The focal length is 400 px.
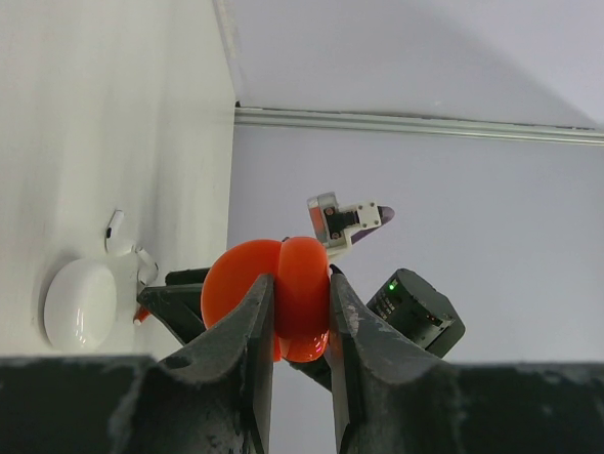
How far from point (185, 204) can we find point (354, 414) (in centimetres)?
41.4

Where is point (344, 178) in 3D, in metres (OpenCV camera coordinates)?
(0.097, -0.109, 0.907)

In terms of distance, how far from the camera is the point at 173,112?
0.40 metres

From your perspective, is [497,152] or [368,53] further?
[497,152]

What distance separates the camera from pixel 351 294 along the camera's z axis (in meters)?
0.12

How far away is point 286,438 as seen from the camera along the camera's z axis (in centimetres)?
83.4

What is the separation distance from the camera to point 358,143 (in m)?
0.92

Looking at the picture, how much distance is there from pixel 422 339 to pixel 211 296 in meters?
0.20

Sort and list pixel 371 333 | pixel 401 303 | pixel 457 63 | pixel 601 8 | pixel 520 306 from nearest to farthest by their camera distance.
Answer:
1. pixel 371 333
2. pixel 401 303
3. pixel 601 8
4. pixel 457 63
5. pixel 520 306

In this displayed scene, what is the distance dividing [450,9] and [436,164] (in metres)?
0.40

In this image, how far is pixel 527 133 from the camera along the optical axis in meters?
0.92

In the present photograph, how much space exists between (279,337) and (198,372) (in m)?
0.08

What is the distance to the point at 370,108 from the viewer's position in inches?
34.68

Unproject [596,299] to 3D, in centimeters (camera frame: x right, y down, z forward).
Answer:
(68.4, 16.9, 90.5)

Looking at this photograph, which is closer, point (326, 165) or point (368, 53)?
point (368, 53)

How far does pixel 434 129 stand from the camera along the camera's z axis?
0.91 meters

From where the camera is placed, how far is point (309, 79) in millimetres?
784

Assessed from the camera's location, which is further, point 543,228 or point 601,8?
point 543,228

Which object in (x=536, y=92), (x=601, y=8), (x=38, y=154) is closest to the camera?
(x=38, y=154)

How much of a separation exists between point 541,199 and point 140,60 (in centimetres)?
92.8

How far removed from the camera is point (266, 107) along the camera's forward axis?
2.957 ft

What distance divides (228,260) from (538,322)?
95.3 cm

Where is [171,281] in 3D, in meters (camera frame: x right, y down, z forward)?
(-0.119, 0.050, 0.367)
